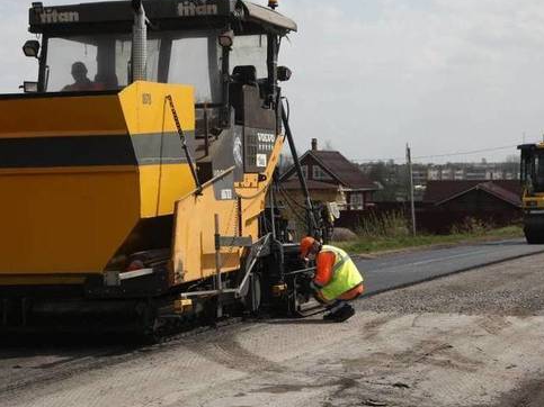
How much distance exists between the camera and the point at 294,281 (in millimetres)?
12427

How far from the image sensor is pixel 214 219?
10.4m

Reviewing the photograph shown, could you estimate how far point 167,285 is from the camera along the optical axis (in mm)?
9543

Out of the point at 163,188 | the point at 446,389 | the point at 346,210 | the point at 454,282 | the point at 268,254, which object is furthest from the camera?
the point at 346,210

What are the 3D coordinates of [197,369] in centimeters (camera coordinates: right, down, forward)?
(-61, 137, 893)

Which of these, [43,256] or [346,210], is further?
[346,210]

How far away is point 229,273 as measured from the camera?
11081 millimetres

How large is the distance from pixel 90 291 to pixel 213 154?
6.25ft

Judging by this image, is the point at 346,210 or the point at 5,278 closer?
the point at 5,278

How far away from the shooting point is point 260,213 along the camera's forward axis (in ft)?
39.1

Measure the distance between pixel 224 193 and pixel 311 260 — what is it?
2373 millimetres

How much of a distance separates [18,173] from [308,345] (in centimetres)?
314

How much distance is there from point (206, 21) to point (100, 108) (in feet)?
7.94

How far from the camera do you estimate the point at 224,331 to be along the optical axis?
11195mm

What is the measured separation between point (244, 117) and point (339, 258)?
207 centimetres

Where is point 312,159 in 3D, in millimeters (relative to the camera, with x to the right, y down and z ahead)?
(2743, -3010, 72697)

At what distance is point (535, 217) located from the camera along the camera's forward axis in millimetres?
31151

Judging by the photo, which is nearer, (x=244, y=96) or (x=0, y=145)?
(x=0, y=145)

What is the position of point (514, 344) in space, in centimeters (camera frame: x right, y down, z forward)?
(237, 138, 1053)

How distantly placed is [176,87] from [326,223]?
384cm

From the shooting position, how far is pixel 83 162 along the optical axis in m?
9.37

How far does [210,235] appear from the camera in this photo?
10.3 meters

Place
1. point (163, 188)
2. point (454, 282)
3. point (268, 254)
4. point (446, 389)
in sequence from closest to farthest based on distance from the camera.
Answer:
point (446, 389), point (163, 188), point (268, 254), point (454, 282)
